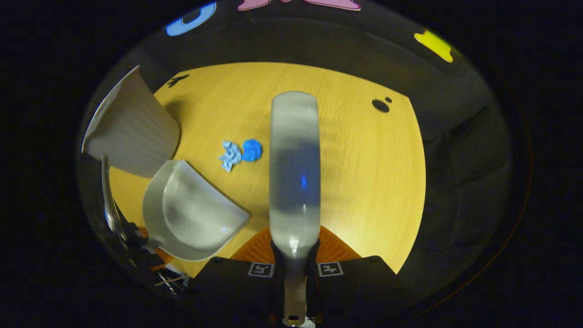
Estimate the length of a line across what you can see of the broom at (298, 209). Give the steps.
Actual size ≈ 3.5 cm
Edges: (269, 209), (320, 209)
Apparent size = 320 - 269 = 51 px
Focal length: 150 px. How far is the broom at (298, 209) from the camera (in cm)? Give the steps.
Depth = focal length · actual size / apparent size = 150 · 3.5 / 51 = 10.3 cm
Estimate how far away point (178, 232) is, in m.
0.190
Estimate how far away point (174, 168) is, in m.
0.225
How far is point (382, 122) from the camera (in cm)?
26.2
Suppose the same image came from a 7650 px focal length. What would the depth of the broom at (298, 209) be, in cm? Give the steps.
Depth = focal length · actual size / apparent size = 7650 · 3.5 / 51 = 525.0 cm
